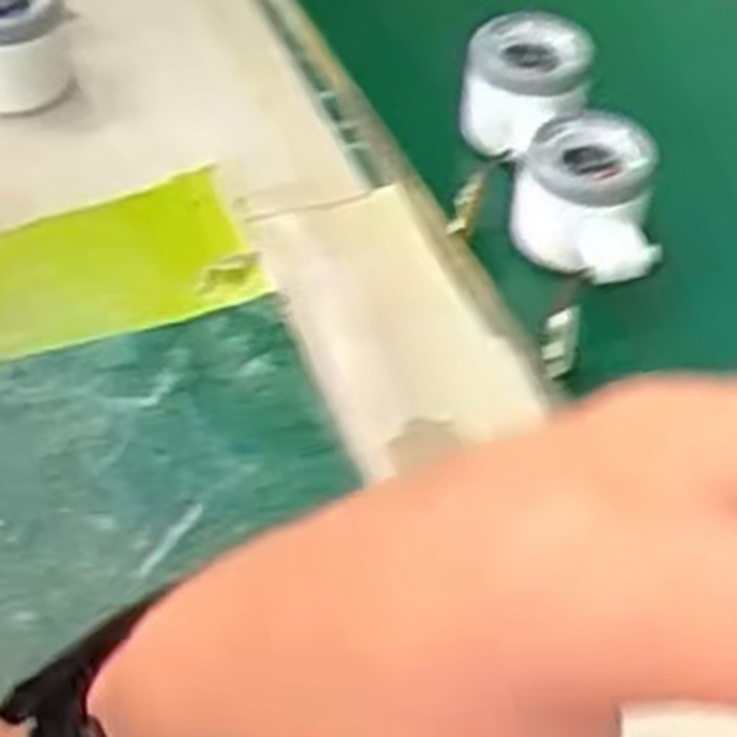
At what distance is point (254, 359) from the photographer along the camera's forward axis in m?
0.606

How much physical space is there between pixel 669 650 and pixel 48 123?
642 mm

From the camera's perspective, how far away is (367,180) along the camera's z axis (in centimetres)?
70.5

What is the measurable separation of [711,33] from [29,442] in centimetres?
100.0

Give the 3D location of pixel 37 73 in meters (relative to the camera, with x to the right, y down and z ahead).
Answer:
(-0.172, -0.153, 0.764)

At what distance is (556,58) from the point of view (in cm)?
71.7

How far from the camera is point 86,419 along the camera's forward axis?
582mm

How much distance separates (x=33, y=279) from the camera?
0.640 meters

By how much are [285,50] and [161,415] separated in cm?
26.8

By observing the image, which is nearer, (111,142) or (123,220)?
(123,220)

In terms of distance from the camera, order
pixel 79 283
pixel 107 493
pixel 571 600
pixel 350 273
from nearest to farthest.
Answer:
pixel 571 600, pixel 107 493, pixel 79 283, pixel 350 273

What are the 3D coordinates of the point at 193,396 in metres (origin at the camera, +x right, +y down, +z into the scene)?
(-0.071, 0.011, 0.596)

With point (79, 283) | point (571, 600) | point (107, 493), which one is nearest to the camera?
point (571, 600)

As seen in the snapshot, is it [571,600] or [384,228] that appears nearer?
[571,600]

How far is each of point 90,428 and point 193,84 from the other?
25.2cm

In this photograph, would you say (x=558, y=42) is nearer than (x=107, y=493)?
No

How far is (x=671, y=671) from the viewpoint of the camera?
0.150 metres

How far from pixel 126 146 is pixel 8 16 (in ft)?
0.272

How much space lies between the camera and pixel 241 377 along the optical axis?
60.1cm

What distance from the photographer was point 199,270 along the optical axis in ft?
2.118

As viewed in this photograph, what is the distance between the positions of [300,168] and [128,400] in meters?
0.166

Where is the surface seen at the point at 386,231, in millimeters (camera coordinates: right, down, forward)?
(9, -65, 696)

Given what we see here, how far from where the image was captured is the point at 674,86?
1.500 meters
